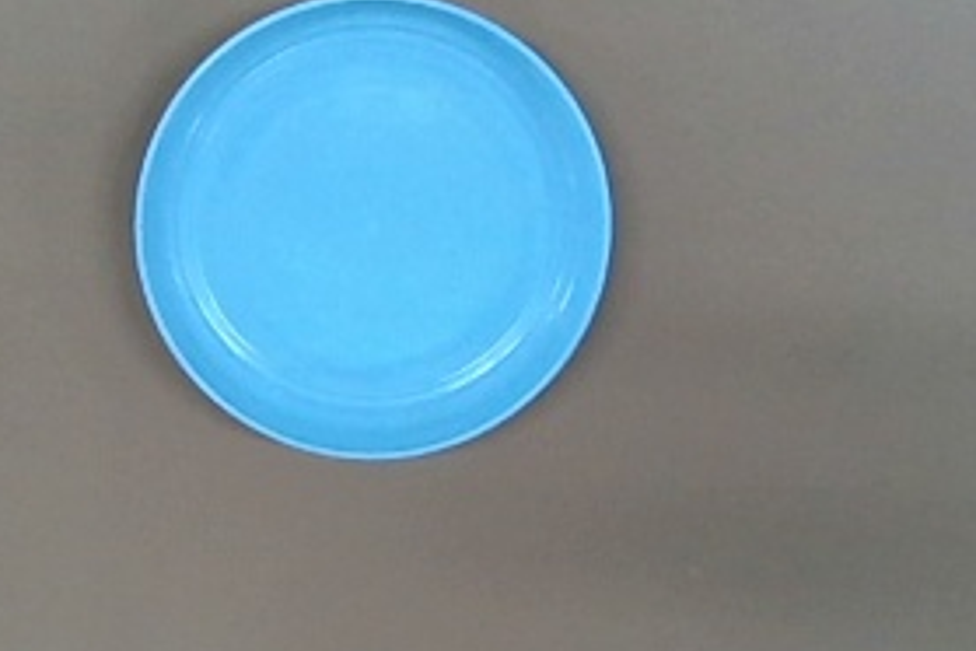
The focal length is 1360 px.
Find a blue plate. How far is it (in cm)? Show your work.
Pixel: (372, 211)
Endpoints: (138, 225), (610, 225)
Span in pixels = 610 − 138 = 472 px
Real span ≈ 19.6 cm
Depth = focal length × real span ÷ span in pixels = 1360 × 19.6 ÷ 472 = 56.5 cm
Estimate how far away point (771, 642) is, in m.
0.642
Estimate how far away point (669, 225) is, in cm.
58.7
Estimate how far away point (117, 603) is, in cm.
63.0
